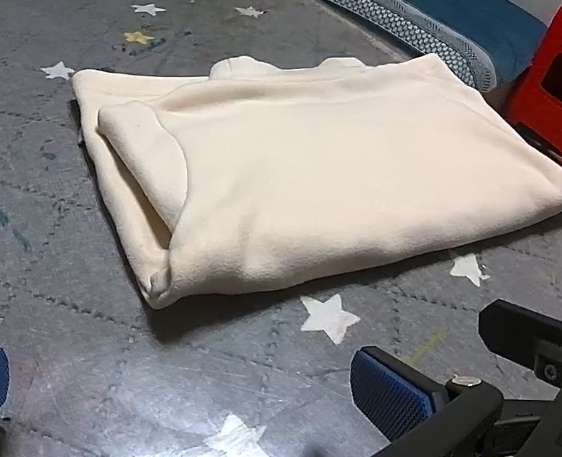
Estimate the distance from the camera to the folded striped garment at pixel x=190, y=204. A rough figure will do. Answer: not found
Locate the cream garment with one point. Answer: x=321, y=175
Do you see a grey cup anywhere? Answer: no
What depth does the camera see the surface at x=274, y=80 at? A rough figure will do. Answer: 31 centimetres
